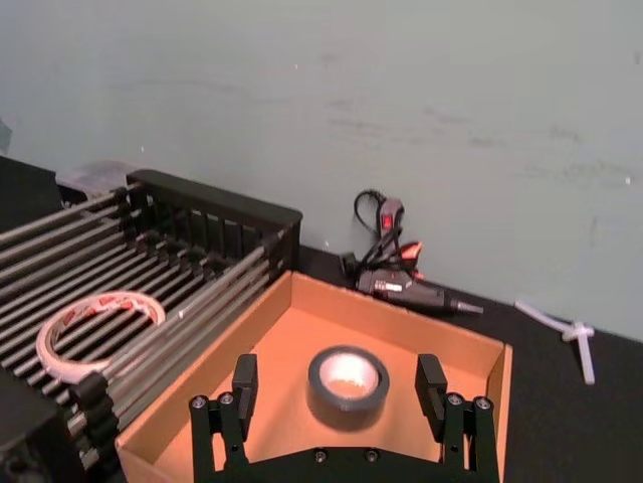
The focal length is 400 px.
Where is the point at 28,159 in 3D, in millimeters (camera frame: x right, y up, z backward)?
(-522, 155, -692)

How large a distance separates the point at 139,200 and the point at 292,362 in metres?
0.259

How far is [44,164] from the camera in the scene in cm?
67.7

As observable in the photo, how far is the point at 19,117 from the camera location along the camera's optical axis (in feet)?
2.142

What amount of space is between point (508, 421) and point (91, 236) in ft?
1.369

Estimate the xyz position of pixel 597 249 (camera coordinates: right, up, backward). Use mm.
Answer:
(248, -1, -356)

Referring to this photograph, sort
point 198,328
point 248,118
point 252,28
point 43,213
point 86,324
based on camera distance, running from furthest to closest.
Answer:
point 43,213
point 248,118
point 252,28
point 86,324
point 198,328

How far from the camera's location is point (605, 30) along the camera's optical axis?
0.943 feet

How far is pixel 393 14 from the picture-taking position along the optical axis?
345 mm

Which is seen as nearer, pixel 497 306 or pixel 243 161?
pixel 497 306

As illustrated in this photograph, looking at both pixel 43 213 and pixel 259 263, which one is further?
pixel 43 213

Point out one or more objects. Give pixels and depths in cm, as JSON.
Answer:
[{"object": "silver tape", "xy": [349, 382], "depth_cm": 31.5}]

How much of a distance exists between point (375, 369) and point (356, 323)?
7.3 cm

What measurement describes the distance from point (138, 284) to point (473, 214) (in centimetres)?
34.0

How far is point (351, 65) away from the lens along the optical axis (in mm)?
380

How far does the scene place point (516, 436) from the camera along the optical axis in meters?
0.284

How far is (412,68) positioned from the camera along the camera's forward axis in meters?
0.357

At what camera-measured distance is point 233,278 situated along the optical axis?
0.303 meters
